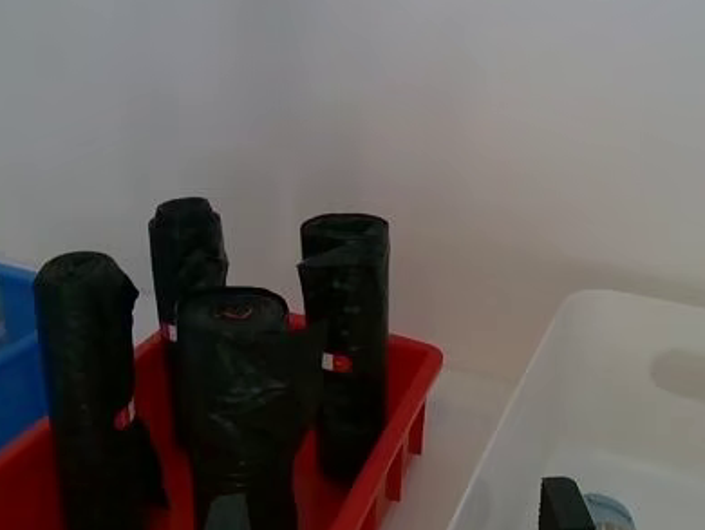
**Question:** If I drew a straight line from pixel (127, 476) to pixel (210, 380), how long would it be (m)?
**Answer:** 0.106 m

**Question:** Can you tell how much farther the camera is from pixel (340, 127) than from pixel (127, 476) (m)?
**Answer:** 0.171 m

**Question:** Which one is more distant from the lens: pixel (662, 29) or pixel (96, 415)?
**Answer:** pixel (662, 29)

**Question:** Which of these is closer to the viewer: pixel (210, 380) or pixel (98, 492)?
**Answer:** pixel (210, 380)

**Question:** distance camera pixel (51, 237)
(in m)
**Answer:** 0.678 m

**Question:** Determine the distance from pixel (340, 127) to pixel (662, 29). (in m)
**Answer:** 0.222 m

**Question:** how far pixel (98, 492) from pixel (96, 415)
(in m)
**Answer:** 0.044 m

